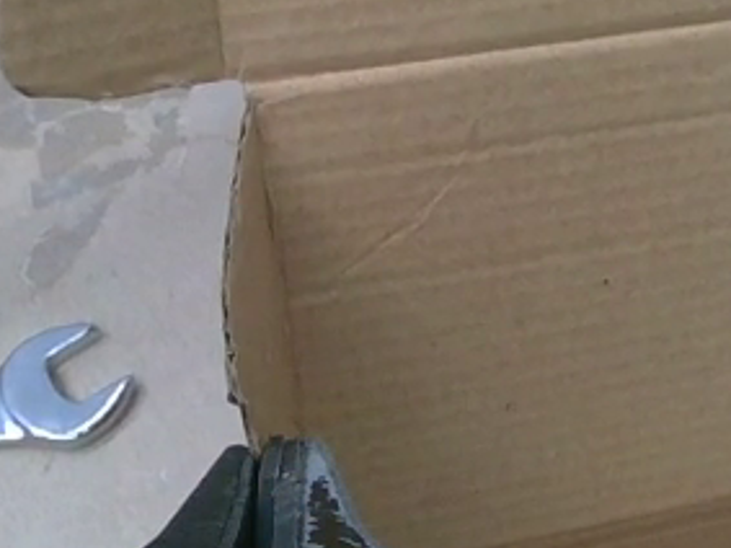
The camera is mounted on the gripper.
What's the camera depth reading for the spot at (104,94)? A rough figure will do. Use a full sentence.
The depth of the spot at (104,94) is 15 cm.

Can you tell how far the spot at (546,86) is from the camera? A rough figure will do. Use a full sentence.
The estimated depth of the spot at (546,86) from the camera is 17 cm.

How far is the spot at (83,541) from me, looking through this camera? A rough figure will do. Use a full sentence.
The distance between the camera and the spot at (83,541) comes out to 27 cm.

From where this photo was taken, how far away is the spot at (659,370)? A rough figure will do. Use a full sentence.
From where the picture was taken, the spot at (659,370) is about 20 cm away.

